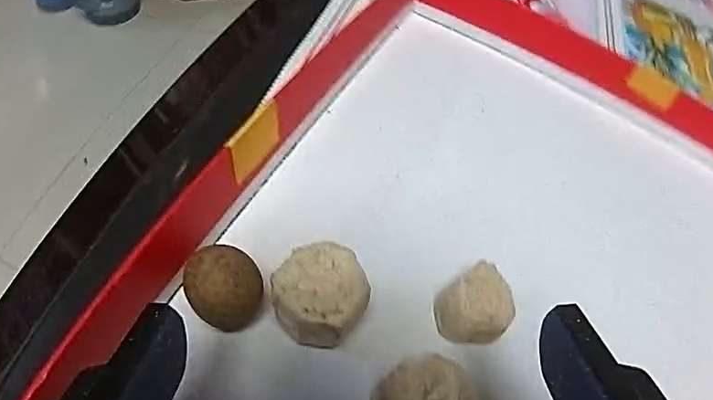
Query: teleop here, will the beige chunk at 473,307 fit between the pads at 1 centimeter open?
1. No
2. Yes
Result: 1
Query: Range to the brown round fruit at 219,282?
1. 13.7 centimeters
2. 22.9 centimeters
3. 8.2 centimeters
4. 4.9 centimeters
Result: 1
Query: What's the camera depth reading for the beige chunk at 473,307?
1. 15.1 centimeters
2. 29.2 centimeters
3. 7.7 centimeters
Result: 1
